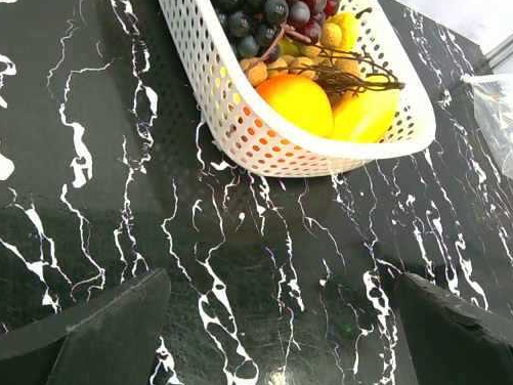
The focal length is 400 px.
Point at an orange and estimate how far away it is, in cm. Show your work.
Location: (293, 96)
Edges: (269, 78), (333, 124)
Size in pixels = sqrt((333 - 269)^2 + (124 - 78)^2) = 79 px
True size ≈ 6.3 cm
Distance = focal length * true size / size in pixels = 400 * 6.3 / 79 = 31.9 cm
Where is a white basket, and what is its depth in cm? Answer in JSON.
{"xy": [261, 140], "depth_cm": 29.6}
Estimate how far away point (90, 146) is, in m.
0.282
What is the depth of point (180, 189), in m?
0.308
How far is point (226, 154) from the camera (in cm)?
33.3
